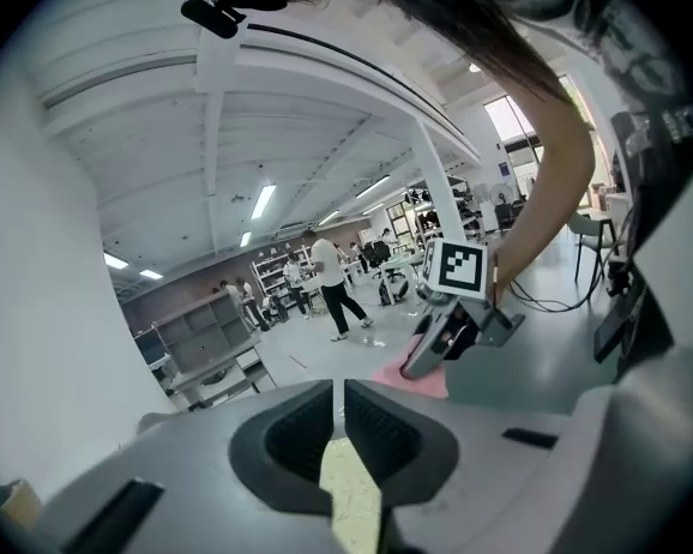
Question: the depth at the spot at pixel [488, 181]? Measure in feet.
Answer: 16.1 feet

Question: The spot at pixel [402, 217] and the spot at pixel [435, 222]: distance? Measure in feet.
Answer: 5.3 feet

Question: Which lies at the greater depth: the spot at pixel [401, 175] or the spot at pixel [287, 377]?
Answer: The spot at pixel [401, 175]

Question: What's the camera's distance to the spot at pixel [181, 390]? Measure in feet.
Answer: 3.6 feet

